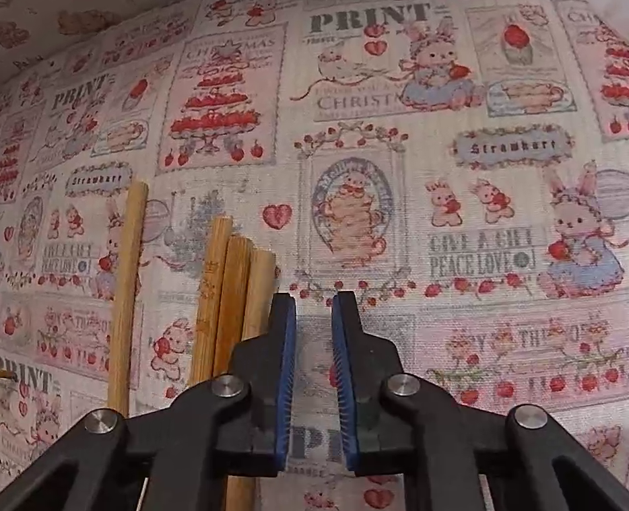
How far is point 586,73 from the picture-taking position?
0.123 meters

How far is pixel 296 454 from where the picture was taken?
4.82 inches

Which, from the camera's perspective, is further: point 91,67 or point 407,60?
point 91,67

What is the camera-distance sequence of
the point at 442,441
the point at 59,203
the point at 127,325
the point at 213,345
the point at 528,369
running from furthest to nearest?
the point at 59,203, the point at 127,325, the point at 213,345, the point at 528,369, the point at 442,441

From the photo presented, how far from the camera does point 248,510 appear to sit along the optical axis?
120 mm

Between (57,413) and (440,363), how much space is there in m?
0.167

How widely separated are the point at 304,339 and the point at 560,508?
9.5cm

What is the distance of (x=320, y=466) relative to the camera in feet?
0.394

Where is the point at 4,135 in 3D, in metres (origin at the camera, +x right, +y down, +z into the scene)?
(-0.223, -0.077, 0.226)

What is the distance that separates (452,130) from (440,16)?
56mm

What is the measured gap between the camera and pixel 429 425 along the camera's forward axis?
0.230 feet

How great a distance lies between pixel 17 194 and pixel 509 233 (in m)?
0.254

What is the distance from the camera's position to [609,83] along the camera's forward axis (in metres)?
0.118

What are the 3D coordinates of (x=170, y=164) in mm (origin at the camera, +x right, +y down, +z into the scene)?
(-59, -36, 160)

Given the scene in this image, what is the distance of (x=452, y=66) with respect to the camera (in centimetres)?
13.9

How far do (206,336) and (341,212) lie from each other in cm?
6.1

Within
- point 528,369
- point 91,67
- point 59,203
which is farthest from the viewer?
point 91,67

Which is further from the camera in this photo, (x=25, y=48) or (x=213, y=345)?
(x=25, y=48)

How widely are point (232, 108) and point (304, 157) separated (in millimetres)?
40

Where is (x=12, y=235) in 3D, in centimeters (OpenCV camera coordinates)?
(-17.4, -0.5, 19.2)

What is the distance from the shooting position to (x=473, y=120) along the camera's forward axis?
13.3 centimetres

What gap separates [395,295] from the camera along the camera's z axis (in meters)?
0.128
